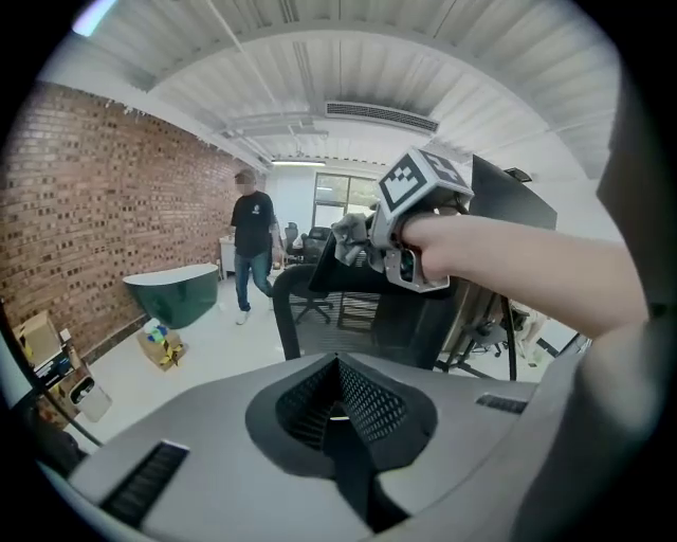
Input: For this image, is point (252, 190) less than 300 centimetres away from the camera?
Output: Yes.
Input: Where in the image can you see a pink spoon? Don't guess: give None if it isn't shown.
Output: None
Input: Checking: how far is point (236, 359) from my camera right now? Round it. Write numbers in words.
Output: One hundred nineteen centimetres.
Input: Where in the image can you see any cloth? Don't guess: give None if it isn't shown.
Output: (349, 228)
